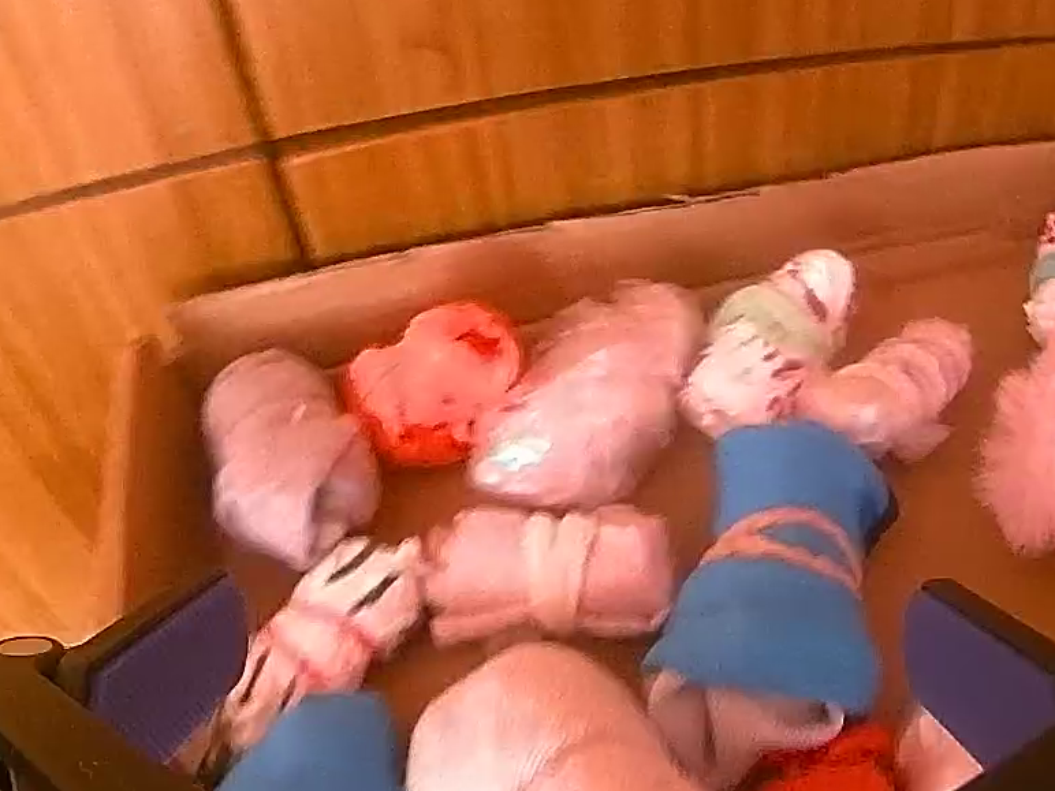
A horizontal line sweeps down the photo from the top edge. Which of the large pale pink roll at (559,762) or the pale lilac roll at (278,455) does it touch first?
Answer:
The pale lilac roll.
If you widened the canvas to add room next to the large pale pink roll at (559,762) on the side away from the pale lilac roll at (278,455), which edge would you extend, left or right?
Answer:
Right.
To bring the pale lilac roll at (278,455) horizontally closer to the large pale pink roll at (559,762), is moving it rightward in the image the wrong way?
Answer:
No.
